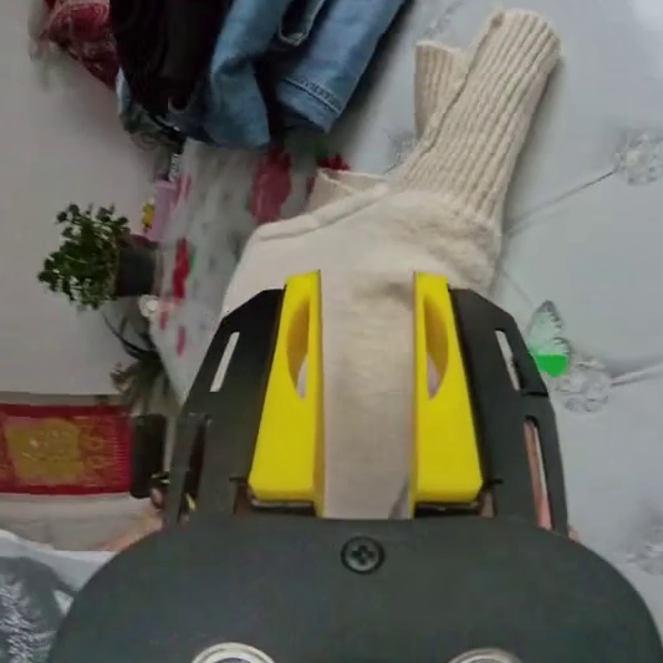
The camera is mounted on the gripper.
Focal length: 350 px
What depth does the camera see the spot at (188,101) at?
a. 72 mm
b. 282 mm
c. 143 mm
b
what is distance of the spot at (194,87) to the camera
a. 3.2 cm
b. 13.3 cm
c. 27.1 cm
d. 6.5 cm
c
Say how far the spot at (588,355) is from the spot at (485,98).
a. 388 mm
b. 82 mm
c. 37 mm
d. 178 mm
d
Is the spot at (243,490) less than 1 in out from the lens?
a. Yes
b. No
b
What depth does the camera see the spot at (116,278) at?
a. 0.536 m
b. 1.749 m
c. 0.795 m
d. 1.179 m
d
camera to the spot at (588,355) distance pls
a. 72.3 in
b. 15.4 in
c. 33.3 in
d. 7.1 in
d
